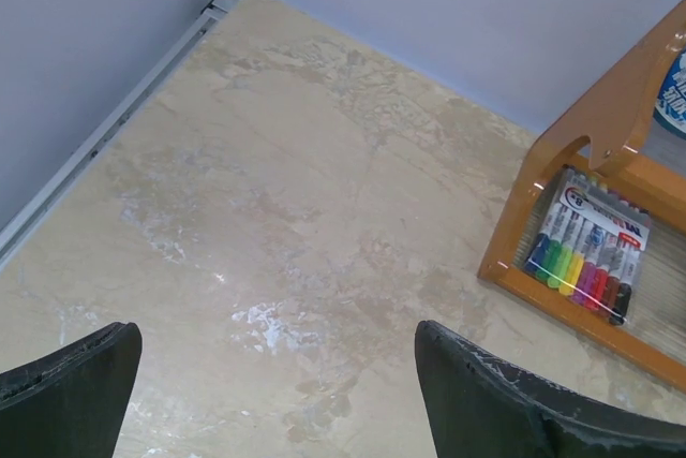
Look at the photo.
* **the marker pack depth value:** 436 millimetres
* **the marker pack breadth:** 102 millimetres
